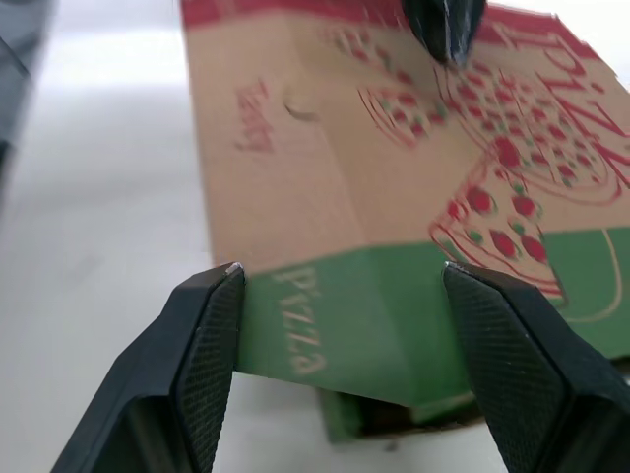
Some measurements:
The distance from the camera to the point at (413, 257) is 111 mm.
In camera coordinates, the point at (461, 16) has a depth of 125 mm.
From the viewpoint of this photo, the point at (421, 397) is 90 mm away.
